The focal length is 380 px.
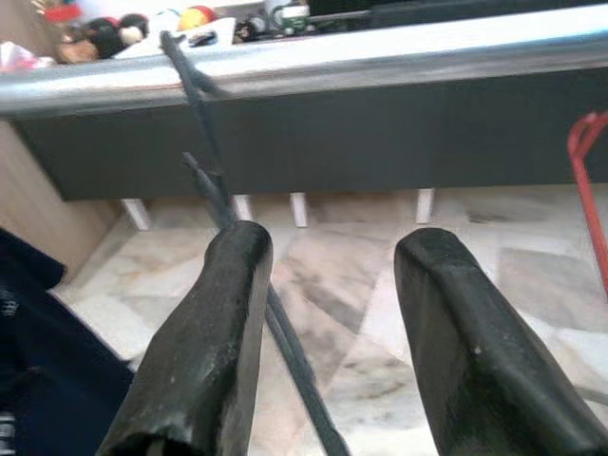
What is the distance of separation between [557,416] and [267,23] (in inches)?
47.12

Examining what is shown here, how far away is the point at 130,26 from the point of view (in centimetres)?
107.9

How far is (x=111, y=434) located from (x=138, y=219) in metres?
1.32

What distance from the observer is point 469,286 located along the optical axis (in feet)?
0.24

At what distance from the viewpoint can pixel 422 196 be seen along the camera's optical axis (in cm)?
111.6

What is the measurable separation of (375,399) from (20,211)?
1048mm

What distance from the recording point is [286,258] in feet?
3.76

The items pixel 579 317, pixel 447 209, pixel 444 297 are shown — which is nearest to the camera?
pixel 444 297

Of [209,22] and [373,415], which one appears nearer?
[373,415]

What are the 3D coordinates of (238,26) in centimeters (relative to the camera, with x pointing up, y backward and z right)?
(56.8, -102.8, -17.6)

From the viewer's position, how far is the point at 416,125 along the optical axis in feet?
2.87

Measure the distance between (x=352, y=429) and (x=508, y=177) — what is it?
70.5 cm

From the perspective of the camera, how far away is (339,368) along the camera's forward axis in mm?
891

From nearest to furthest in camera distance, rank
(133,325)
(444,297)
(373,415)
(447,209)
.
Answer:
(444,297), (373,415), (133,325), (447,209)

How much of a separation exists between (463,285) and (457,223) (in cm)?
118.3

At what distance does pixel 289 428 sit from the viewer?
80.9 centimetres

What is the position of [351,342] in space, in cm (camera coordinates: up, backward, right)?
(-26.6, -93.2, 11.6)

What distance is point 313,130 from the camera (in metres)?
0.91

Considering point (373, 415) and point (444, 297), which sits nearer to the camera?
point (444, 297)

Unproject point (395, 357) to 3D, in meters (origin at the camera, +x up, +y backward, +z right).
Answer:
(-0.292, -0.894, 0.217)

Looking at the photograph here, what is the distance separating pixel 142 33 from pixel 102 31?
0.10 m

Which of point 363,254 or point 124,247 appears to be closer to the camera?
point 363,254

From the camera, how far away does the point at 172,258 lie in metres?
1.20
